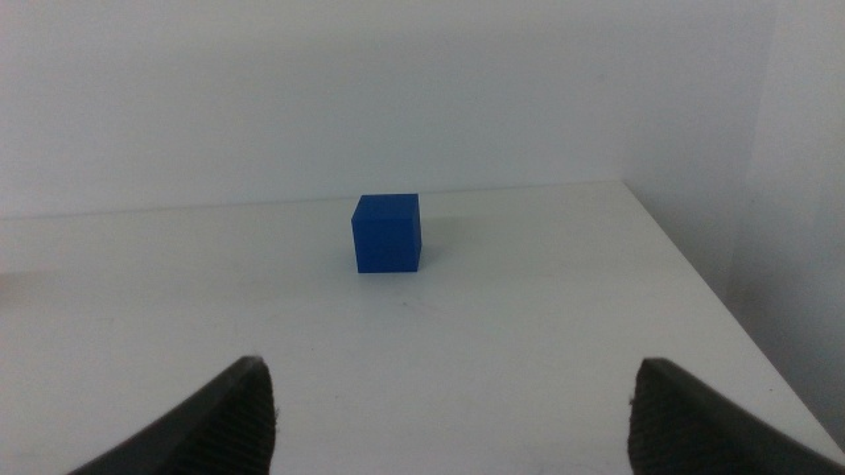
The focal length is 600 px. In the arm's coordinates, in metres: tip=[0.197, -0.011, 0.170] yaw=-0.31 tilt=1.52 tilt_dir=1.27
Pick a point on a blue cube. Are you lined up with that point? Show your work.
Blue cube: at (387, 231)
Where the gripper would land, going straight down: below the picture
Error right in the picture ~ -0.042 m
Error up in the picture ~ 0.341 m
Picture right, in the arm's axes = (cos(yaw), sin(yaw)) = (cos(-0.31), sin(-0.31)) = (0.952, -0.305)
Picture up, in the arm's axes = (-sin(yaw), cos(yaw)) = (0.305, 0.952)
Move = error right * picture right + error up * picture up = -0.042 * (0.952, -0.305) + 0.341 * (0.305, 0.952) = (0.064, 0.337) m
New position = tip + move = (0.197, -0.011) + (0.064, 0.337) = (0.261, 0.326) m
Length of the move = sqrt(0.064**2 + 0.337**2) = 0.343 m
Lined up (within 0.02 m)? 0.343 >= 0.02, so no
